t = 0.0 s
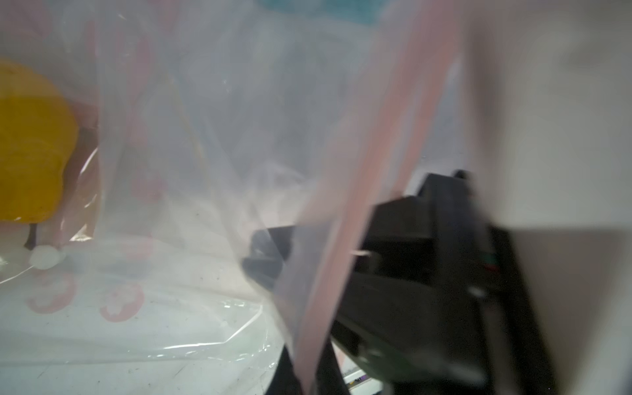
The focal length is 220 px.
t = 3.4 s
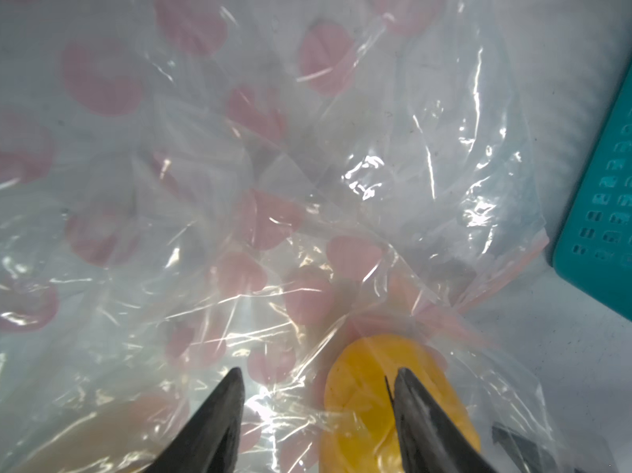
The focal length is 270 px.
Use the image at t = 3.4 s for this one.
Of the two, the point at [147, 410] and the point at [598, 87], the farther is the point at [598, 87].
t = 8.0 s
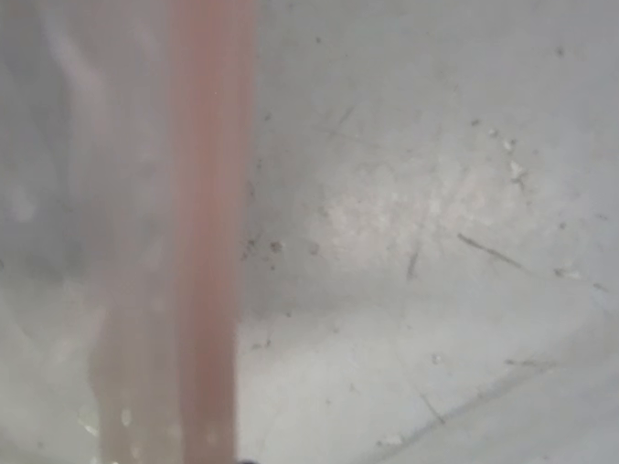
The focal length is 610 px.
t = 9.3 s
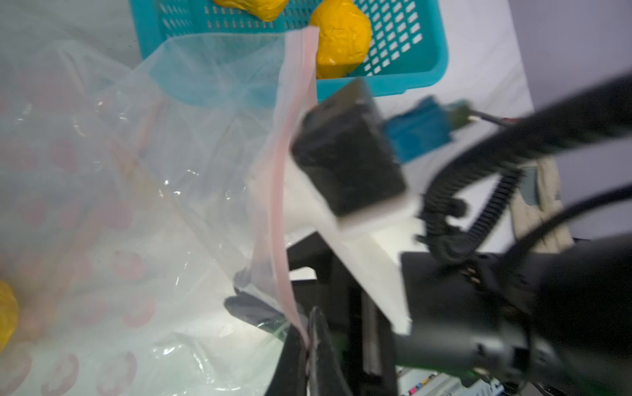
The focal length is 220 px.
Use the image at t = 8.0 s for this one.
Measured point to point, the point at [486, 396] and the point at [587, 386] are 18 mm apart.
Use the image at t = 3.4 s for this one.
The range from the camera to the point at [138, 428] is 134 mm.
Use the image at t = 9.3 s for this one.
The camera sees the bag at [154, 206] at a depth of 222 mm.
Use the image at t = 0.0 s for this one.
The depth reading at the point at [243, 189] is 196 mm.
